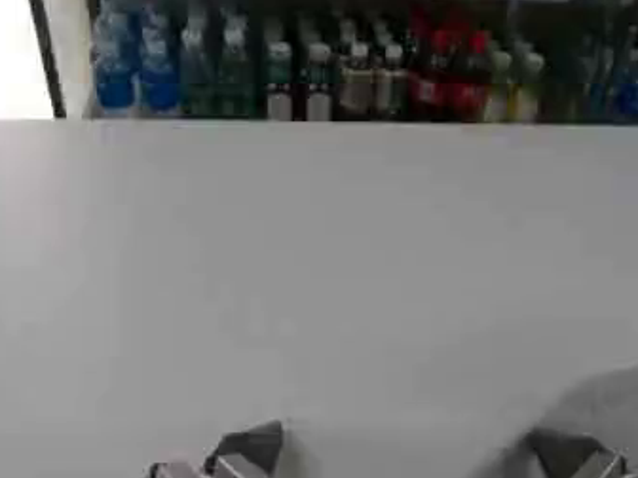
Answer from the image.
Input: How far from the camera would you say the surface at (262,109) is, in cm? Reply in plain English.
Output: Measured from the camera, the surface at (262,109) is 121.9 cm away.
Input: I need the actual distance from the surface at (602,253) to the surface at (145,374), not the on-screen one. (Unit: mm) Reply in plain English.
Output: Straight-line distance, the surface at (602,253) to the surface at (145,374): 248 mm.
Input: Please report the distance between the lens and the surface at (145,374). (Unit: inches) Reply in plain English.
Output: The range from the camera to the surface at (145,374) is 9.9 in.
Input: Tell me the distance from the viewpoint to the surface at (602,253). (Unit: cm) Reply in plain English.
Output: The z-distance from the camera to the surface at (602,253) is 33.8 cm.
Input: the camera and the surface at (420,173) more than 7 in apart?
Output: Yes
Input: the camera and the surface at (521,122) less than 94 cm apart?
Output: No
